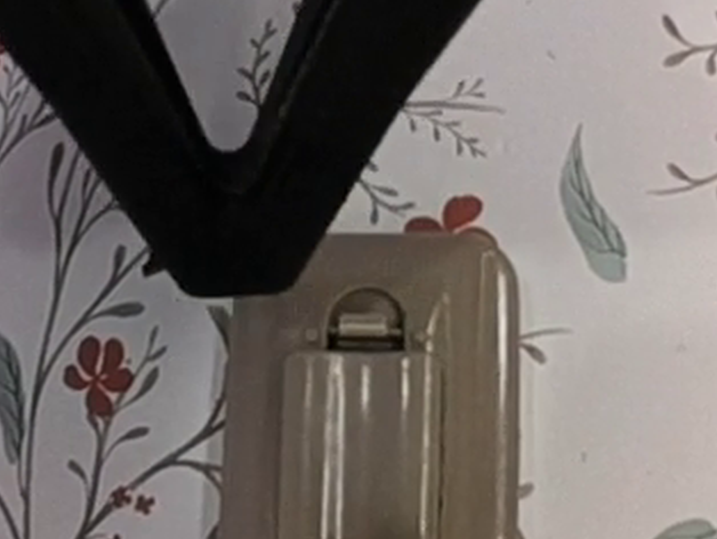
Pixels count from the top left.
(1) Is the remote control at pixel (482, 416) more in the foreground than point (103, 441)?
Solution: yes
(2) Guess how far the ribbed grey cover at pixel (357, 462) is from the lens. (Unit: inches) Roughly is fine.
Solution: Approximately 4 in.
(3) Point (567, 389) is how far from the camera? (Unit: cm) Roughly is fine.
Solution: Depth: 14 cm.
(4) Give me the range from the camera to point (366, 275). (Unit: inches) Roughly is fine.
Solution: 5 in.
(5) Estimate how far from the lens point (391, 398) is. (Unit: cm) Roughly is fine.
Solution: About 11 cm from the camera.
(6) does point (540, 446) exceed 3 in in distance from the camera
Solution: yes
